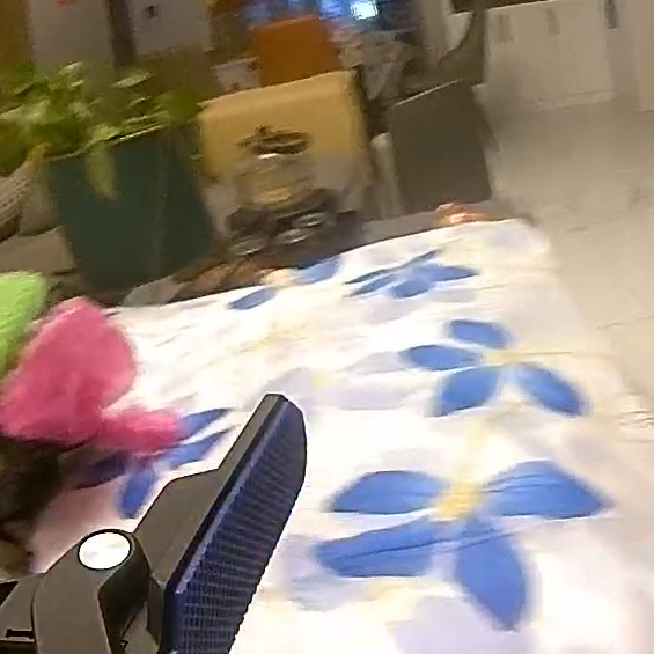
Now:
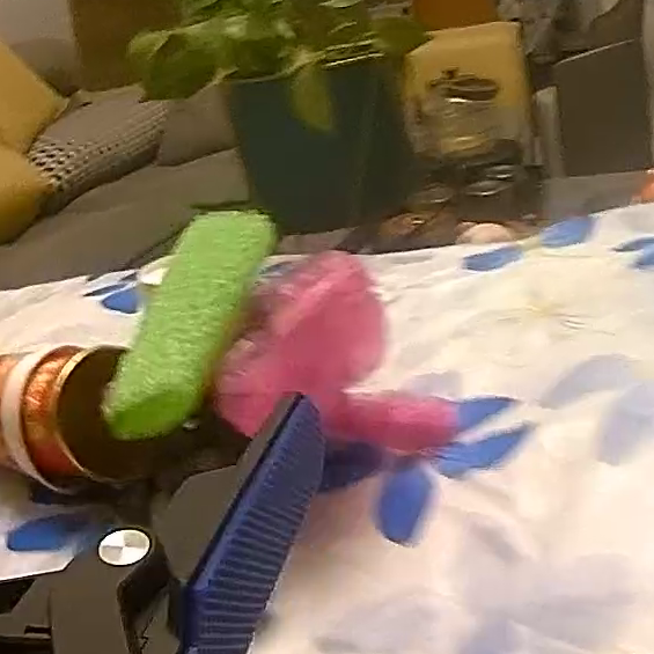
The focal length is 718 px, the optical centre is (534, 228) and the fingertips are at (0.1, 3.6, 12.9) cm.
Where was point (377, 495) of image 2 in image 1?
[121, 488]
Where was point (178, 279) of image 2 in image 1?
out of view
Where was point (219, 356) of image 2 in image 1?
out of view
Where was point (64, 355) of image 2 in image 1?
out of view
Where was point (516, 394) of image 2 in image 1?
[231, 404]
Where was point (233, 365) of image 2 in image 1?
[4, 390]
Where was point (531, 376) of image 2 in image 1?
[244, 390]
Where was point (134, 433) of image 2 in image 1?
out of view
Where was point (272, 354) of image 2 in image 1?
[32, 382]
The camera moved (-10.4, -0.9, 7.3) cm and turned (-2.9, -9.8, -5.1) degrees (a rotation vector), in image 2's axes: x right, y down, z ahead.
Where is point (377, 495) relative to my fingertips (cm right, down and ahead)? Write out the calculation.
Match in image 1: (121, 488)
Lens distortion: too large to triangulate
Estimated depth ≈ 27.6 cm
Right of the camera ≈ -6.4 cm
Down from the camera ≈ 11.0 cm
Offset = (right, down, depth) - fingertips = (-6.4, 11.0, 27.6) - (0.1, 3.6, 12.9) = (-6.5, 7.4, 14.7) cm
Is that point where the fingertips would close? no
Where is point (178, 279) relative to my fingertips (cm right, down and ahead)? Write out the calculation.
Match in image 1: out of view, so can't triangulate
Estimated depth ≈ 27.9 cm
Right of the camera ≈ -15.2 cm
Down from the camera ≈ 2.2 cm
Offset = (right, down, depth) - fingertips = (-15.2, 2.2, 27.9) - (0.1, 3.6, 12.9) = (-15.3, -1.4, 15.0) cm
Is that point where the fingertips would close? no
